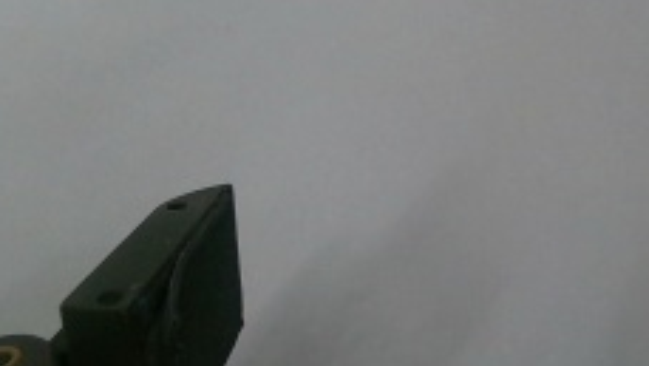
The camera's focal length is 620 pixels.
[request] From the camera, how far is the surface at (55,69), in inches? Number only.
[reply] 6.1
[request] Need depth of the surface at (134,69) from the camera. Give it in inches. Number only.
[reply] 6.2
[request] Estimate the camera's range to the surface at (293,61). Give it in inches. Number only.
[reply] 6.5
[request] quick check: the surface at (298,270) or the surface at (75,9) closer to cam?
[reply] surface at (298,270)
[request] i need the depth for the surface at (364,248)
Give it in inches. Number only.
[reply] 5.6
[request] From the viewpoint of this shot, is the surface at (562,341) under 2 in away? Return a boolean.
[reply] False
